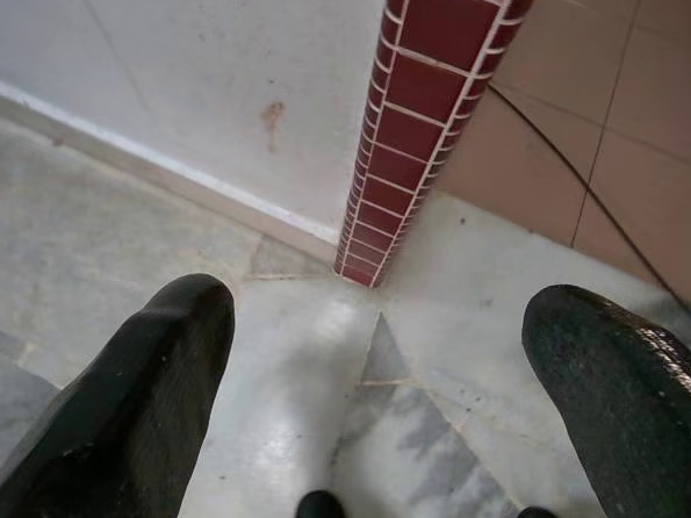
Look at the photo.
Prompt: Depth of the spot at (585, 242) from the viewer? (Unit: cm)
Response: 82.3

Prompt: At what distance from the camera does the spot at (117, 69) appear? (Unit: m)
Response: 0.528

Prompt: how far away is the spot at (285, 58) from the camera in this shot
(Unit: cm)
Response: 38.6

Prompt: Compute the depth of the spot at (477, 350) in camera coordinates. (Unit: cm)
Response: 72.7

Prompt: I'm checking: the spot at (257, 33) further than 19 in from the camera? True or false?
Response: False

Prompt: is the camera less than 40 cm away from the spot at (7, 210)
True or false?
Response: False

